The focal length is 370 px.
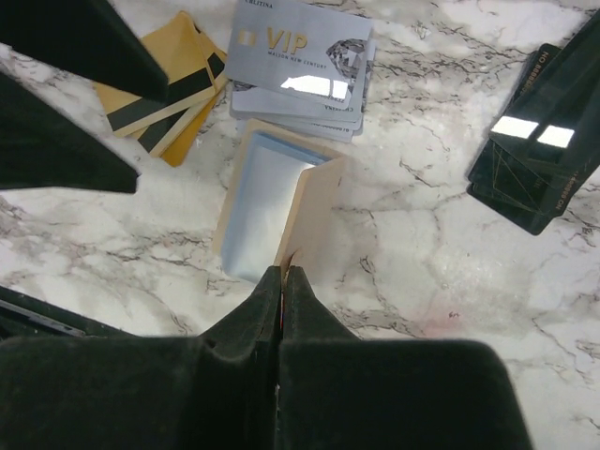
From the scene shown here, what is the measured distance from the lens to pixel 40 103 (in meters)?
0.108

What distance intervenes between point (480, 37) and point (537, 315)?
0.593 feet

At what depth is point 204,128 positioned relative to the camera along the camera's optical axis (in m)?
0.259

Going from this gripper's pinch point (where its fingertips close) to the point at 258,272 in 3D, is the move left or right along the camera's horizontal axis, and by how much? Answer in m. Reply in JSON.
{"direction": "left", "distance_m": 0.025}

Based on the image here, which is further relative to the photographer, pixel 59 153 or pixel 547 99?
pixel 547 99

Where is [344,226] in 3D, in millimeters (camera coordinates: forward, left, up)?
(256, -29, 0)

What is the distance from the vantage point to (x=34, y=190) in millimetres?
301

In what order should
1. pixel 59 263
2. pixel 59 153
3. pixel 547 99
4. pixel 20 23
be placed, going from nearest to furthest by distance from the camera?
pixel 59 153, pixel 20 23, pixel 547 99, pixel 59 263

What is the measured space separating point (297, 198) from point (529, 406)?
241 mm

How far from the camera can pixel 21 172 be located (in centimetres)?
12.6

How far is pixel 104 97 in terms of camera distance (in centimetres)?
26.3

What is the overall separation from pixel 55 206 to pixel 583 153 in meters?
0.378

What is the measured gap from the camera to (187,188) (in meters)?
0.273

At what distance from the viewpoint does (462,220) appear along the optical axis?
0.785 ft

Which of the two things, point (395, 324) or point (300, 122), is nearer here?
point (300, 122)

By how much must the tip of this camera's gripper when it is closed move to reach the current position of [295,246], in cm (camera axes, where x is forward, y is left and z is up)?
(1.9, -0.3, 1.1)

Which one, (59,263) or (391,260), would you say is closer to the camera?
(391,260)

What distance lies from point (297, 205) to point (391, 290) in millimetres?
138

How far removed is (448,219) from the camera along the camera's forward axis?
0.241 m

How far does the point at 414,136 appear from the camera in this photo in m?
0.233

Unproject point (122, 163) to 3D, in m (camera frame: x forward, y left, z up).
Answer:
(0.134, 0.066, 0.023)

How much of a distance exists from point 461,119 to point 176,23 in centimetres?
19.5

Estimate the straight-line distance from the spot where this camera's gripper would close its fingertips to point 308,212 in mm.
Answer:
36

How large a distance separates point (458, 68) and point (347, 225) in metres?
0.119

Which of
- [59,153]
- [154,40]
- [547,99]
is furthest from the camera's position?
[154,40]

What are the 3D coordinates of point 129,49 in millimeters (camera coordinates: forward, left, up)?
(149, 71, 73)

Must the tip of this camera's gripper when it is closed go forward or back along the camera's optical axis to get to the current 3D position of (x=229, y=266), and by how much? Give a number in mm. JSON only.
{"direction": "forward", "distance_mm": 115}
